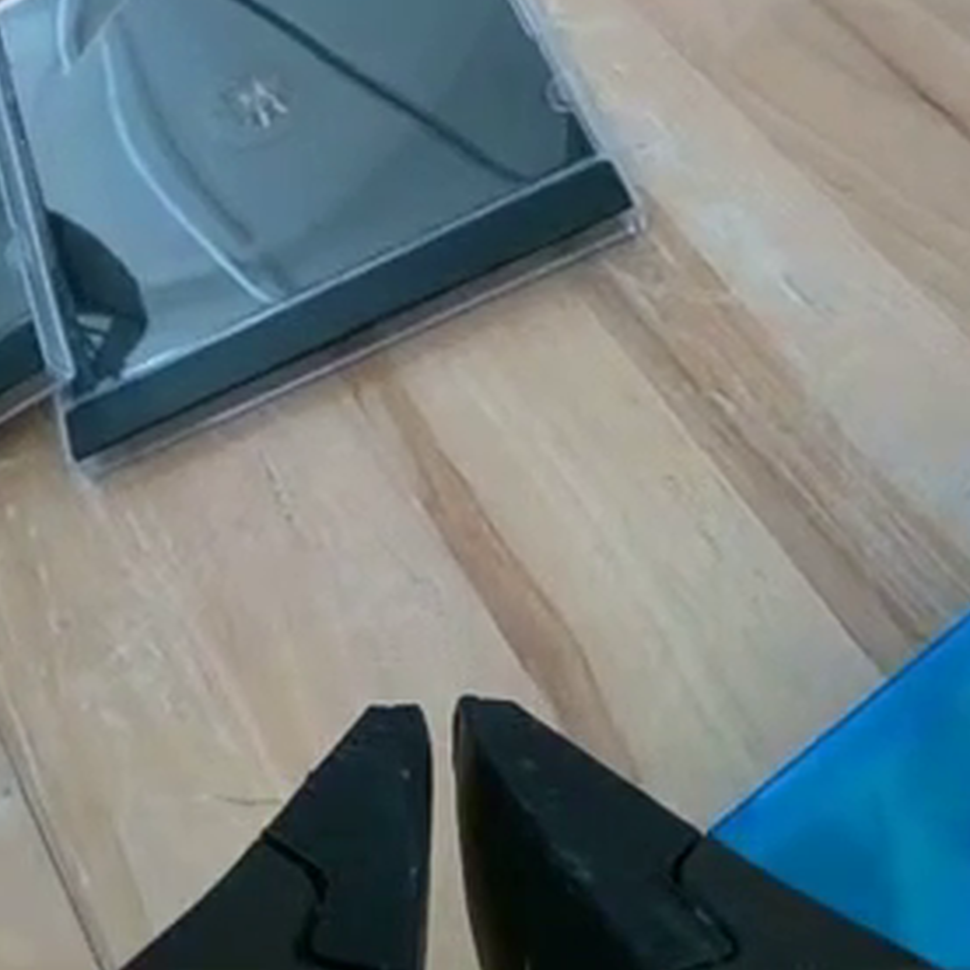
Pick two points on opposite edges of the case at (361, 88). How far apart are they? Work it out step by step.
Actual size ≈ 12.1 cm
Endpoints: (51, 230), (535, 9)
Size in the image = √((535 − 51)² + (230 − 9)²) = 532 px
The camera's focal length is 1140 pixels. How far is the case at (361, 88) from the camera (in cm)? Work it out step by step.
Distance = focal length × actual size ÷ size in the image = 1140 × 12.1 ÷ 532 = 25.9 cm
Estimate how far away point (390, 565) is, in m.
0.214
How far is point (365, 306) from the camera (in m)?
0.232
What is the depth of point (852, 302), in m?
0.202
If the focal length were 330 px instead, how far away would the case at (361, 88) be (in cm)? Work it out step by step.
Distance = focal length × actual size ÷ size in the image = 330 × 12.1 ÷ 532 = 7.5 cm
